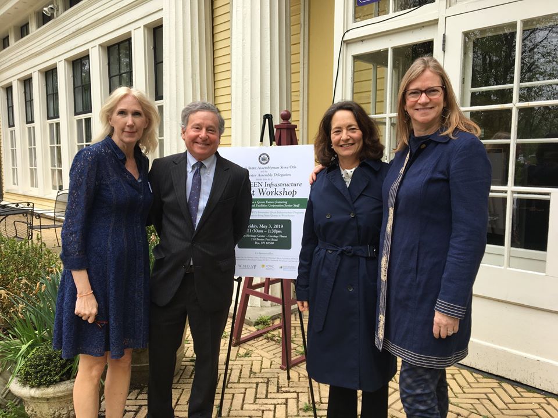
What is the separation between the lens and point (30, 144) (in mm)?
12203

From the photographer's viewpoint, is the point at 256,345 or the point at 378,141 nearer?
the point at 378,141

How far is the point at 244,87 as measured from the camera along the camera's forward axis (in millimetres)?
4148

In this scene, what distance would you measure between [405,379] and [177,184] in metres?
1.45

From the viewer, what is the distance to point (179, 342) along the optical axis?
229 centimetres

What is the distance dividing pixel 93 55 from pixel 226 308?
7.97 meters

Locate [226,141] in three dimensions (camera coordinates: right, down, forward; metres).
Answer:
(-0.73, -0.93, 5.62)

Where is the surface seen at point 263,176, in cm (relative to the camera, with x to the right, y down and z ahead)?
(-11, -23, 286)

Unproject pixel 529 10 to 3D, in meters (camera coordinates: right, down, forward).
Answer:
(1.71, -1.35, 2.76)

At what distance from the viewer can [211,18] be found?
5.54 m

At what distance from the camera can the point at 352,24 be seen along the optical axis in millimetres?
3840

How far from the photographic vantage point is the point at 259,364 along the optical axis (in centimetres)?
338

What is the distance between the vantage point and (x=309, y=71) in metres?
4.91

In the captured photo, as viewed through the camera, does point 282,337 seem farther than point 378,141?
Yes

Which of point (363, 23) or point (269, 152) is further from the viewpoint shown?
point (363, 23)

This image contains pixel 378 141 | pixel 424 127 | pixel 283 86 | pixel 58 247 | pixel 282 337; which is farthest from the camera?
pixel 58 247

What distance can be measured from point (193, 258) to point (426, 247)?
118cm

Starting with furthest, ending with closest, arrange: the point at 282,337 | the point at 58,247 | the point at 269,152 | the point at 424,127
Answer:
the point at 58,247, the point at 282,337, the point at 269,152, the point at 424,127

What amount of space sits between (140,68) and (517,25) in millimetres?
6022

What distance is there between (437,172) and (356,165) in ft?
1.73

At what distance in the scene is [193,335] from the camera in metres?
2.29

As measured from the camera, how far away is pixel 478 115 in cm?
313

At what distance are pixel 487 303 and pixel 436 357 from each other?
182 cm
